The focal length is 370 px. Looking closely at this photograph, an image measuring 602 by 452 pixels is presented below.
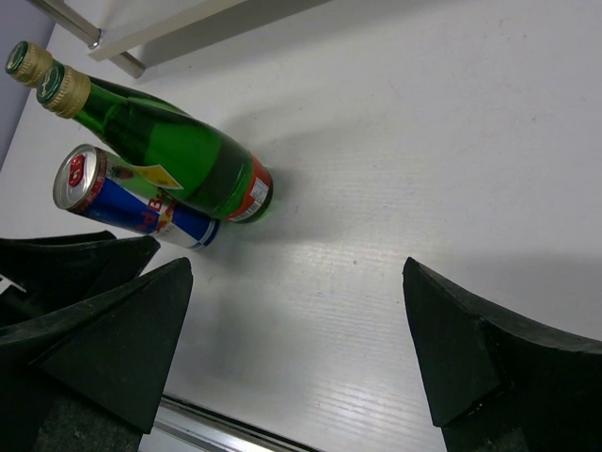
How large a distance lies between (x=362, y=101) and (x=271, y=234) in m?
0.143

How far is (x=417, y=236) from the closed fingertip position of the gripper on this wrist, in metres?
0.147

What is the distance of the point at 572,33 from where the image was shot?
258 mm

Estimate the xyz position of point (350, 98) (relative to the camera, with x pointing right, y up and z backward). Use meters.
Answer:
(0.037, 0.113, -0.331)

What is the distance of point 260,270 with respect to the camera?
0.325 m

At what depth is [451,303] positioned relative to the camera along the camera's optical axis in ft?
0.321

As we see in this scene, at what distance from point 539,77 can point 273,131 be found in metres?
0.225

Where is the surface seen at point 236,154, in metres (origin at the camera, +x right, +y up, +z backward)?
(-0.056, 0.054, -0.288)

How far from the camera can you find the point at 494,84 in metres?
0.273

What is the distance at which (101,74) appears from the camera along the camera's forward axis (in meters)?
0.568

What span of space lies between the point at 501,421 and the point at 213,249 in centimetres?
31.4

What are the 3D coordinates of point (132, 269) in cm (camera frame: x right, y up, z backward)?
(-13.0, -3.4, -27.0)

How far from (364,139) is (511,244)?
0.460 ft

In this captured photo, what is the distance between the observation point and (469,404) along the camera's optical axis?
86 mm

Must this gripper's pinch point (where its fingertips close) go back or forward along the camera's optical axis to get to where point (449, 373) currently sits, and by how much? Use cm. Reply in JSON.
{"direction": "back", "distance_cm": 5.0}

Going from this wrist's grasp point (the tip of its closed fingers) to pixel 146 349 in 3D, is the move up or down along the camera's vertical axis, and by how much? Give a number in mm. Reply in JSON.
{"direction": "down", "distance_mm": 19}

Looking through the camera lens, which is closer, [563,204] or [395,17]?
[563,204]

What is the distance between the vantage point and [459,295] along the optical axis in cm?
10.3

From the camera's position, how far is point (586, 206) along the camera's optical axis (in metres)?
0.225

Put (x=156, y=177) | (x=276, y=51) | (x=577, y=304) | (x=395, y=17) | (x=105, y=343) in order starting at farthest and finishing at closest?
(x=276, y=51)
(x=395, y=17)
(x=156, y=177)
(x=577, y=304)
(x=105, y=343)

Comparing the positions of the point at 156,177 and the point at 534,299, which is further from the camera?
the point at 156,177

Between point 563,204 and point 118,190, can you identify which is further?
point 118,190

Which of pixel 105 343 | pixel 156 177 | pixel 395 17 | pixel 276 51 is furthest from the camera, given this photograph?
pixel 276 51

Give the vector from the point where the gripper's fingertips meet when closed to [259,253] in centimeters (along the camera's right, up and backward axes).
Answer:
(-3.9, -0.8, -18.2)

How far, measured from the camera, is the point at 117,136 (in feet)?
0.754

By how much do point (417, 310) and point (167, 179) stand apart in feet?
0.647

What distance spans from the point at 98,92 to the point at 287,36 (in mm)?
241
